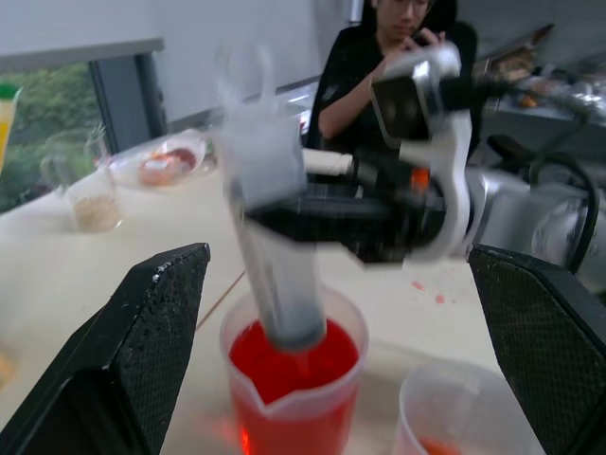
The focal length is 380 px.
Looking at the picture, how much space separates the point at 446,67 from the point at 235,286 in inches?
12.15

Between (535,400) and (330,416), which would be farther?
(330,416)

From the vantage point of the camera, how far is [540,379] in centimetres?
7.2

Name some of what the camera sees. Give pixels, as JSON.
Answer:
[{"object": "red liquid", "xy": [294, 353]}]

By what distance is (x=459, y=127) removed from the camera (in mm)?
189

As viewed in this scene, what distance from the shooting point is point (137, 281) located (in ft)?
0.24

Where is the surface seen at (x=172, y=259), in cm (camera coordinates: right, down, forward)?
(-2.9, 0.7, 8.3)

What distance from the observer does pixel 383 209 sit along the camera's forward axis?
0.581 feet

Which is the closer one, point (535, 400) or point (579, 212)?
point (535, 400)

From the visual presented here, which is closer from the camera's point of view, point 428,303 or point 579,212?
point 579,212

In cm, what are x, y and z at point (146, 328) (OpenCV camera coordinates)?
(-2.8, 1.8, 6.7)

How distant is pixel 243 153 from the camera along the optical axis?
15.8 cm

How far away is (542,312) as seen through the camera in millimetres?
71

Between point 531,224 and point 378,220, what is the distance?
10.9 centimetres

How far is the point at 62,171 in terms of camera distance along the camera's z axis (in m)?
0.46

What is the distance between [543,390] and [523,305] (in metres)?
0.02

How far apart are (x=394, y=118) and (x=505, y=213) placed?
8.5 centimetres

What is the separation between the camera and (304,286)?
0.19 meters
